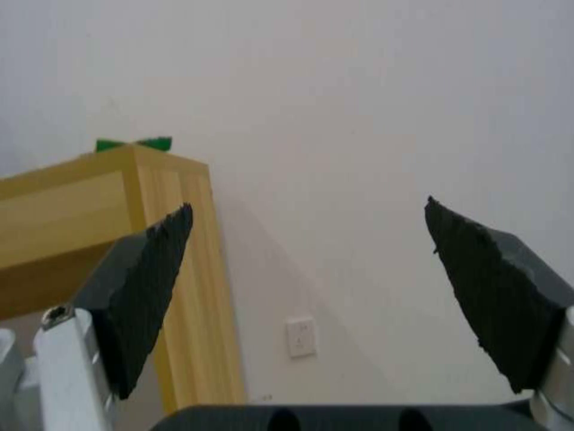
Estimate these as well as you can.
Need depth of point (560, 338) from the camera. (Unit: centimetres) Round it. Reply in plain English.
Point (560, 338) sits 7 centimetres from the camera.
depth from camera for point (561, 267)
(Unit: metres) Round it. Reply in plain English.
Measured from the camera, point (561, 267) is 0.87 metres away.
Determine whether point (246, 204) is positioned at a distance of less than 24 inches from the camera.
nope
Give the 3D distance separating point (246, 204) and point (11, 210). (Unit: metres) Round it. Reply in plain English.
From point (246, 204) to point (11, 210) it is 0.54 metres.
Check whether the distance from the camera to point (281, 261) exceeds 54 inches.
nope
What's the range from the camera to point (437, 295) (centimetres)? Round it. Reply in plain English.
Looking through the camera, point (437, 295) is about 89 centimetres away.
